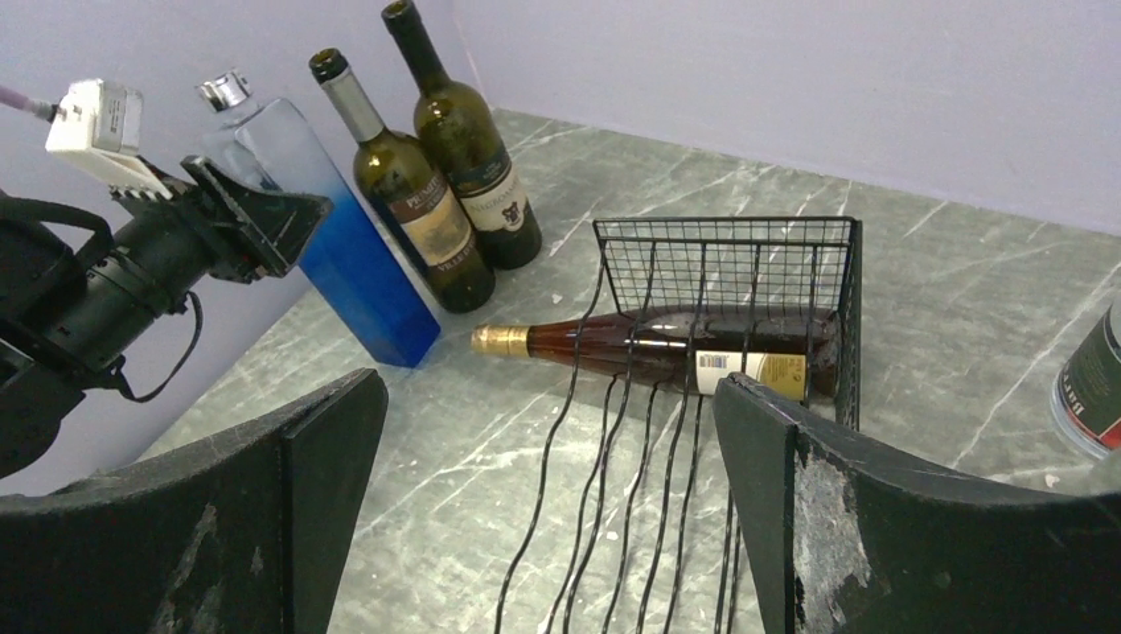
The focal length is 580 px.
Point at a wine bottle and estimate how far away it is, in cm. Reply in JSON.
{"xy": [398, 178], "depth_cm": 50.4}
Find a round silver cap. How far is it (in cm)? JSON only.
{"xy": [224, 91], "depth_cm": 41.8}
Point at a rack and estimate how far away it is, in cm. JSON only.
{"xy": [666, 276], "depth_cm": 60.1}
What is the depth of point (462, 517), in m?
0.499
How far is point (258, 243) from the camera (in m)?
0.410
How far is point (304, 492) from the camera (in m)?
0.105
